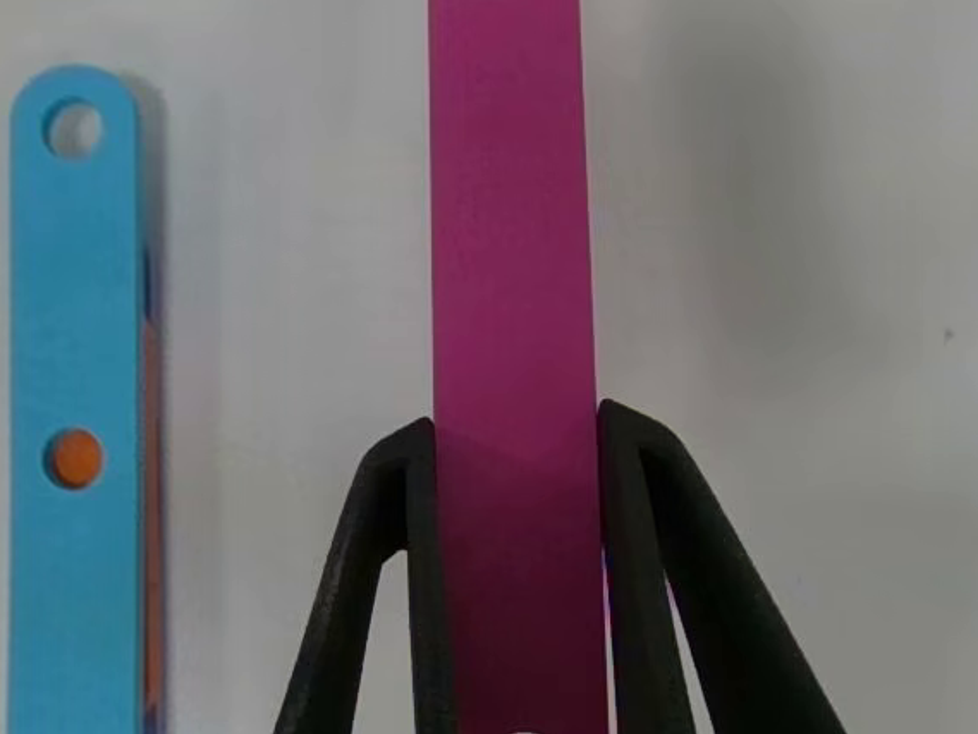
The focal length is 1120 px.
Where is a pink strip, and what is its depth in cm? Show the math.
Position in the image: (509, 162)
Edges: (433, 365), (593, 359)
Apparent size = sqrt((593 - 433)**2 + (365 - 359)**2) = 160 px
True size ~ 1.8 cm
Distance from the camera = focal length * true size / apparent size = 1120 * 1.8 / 160 = 12.6 cm
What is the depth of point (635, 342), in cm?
17.1
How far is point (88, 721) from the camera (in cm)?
16.5
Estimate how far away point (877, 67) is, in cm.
17.0
